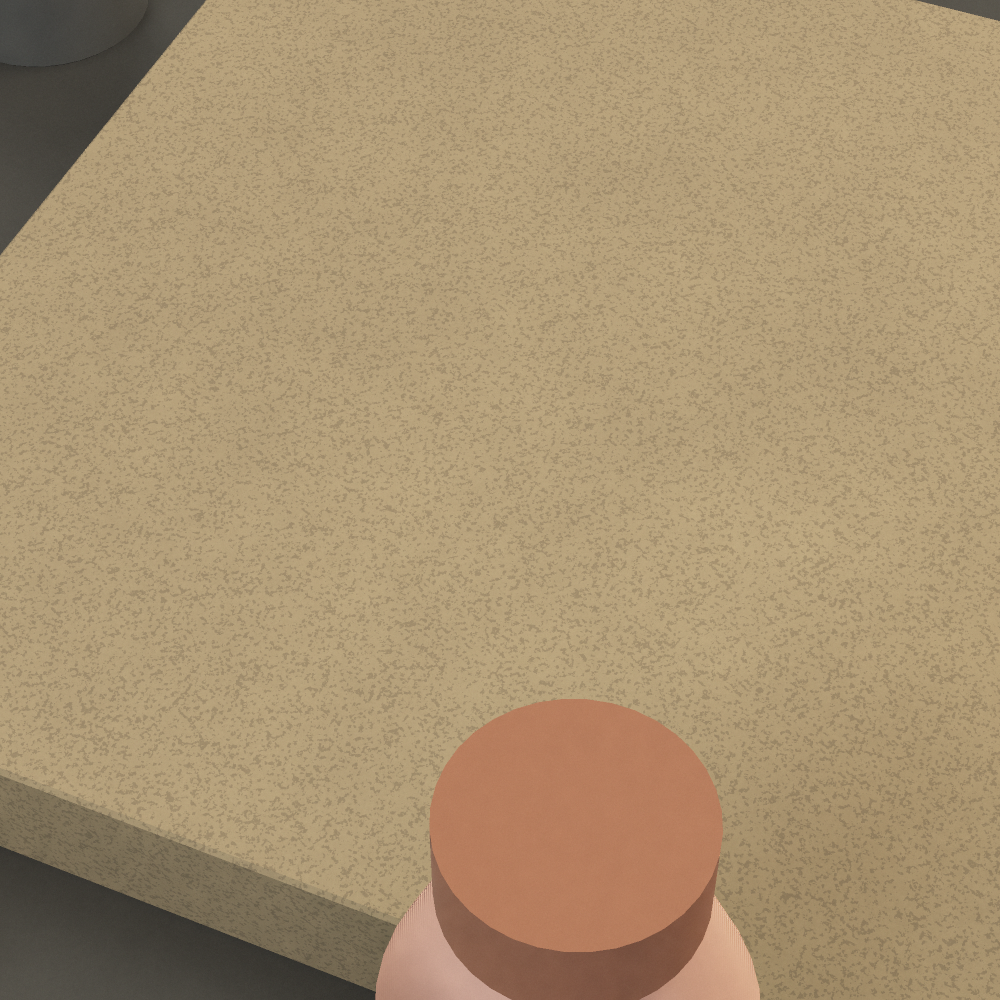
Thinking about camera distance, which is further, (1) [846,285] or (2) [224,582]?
(1) [846,285]

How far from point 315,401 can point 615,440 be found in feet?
0.181

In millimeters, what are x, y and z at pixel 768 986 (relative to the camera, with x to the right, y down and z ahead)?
(40, 72, 328)

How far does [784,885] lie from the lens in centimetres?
33.9

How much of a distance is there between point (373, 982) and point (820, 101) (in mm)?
208

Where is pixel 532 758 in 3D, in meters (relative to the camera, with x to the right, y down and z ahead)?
(0.003, 0.027, 0.230)

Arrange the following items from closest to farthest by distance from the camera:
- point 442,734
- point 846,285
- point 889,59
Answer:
point 442,734 → point 846,285 → point 889,59

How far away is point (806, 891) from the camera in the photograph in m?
0.338

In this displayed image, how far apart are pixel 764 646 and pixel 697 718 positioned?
0.061 ft

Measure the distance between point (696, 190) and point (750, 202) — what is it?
0.43 inches

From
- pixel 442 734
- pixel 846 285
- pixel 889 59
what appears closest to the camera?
pixel 442 734

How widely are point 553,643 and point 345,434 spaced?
0.059 m

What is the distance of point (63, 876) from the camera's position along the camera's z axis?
37.0cm

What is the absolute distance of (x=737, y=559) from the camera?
37.9cm

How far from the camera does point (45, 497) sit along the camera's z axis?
38.8cm

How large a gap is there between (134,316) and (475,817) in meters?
0.213

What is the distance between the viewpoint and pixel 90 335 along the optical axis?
0.414 metres

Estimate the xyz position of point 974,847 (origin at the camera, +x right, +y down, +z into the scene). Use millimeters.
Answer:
(74, 54, 343)

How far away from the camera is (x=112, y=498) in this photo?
388 millimetres

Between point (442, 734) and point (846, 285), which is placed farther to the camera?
point (846, 285)

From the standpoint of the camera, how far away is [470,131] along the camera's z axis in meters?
0.450

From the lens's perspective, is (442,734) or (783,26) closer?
(442,734)

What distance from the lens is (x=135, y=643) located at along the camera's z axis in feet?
1.208
